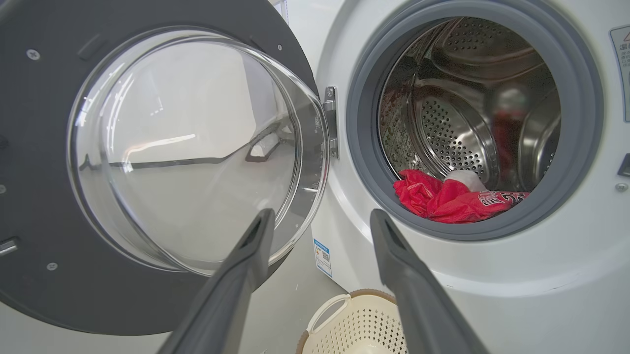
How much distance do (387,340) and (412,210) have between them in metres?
0.28

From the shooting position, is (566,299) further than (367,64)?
No

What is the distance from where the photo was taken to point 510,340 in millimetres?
312

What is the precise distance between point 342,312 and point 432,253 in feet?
0.67

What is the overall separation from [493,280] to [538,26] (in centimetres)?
30.8

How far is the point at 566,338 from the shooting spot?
256 mm

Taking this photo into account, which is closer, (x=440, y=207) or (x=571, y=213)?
(x=571, y=213)

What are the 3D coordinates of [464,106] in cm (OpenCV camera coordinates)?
(38.2, -17.3, 59.2)

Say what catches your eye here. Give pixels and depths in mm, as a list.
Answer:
- small blue label [322, 255]: 655 mm
- clothes [453, 199]: 375 mm

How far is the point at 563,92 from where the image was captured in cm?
21.4

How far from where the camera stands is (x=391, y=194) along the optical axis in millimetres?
437

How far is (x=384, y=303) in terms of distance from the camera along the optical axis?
1.502 feet

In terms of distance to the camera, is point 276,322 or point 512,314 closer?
point 512,314

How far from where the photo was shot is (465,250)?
34.6 centimetres

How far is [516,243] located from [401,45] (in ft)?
1.03

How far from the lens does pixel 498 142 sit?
563 mm

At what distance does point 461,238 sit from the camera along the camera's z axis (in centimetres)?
34.4

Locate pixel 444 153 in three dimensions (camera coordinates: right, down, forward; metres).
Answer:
(0.373, -0.061, 0.671)
